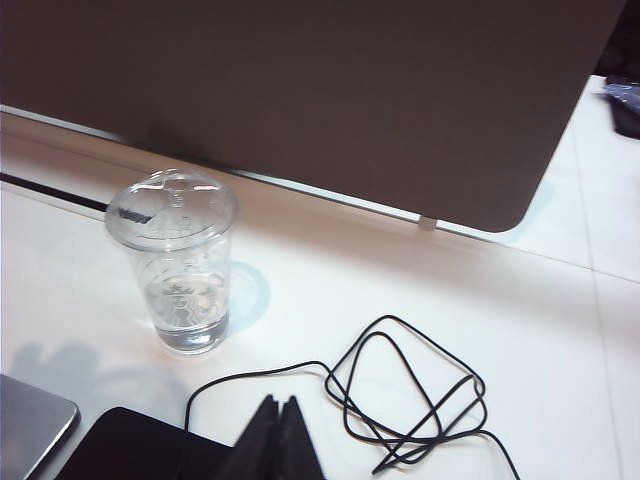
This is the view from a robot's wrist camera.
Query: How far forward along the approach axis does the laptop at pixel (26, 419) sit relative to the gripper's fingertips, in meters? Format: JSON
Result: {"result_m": 0.153}
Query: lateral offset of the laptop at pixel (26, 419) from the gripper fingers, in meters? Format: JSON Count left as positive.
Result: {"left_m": 0.219}
